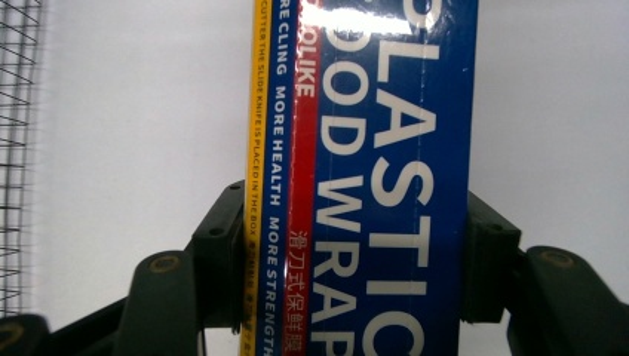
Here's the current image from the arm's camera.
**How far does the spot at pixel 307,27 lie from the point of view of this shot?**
6.2 cm

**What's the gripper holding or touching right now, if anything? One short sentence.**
The gripper has a blue plastic food wrap box between its jaws.

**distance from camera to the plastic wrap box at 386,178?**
6.4 cm

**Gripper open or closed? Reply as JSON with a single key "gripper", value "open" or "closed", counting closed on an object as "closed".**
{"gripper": "closed"}

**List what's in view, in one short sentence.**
I can see a blue, red and yellow box, black gripper jaws, a white surface and a black wire grid at the left edge.

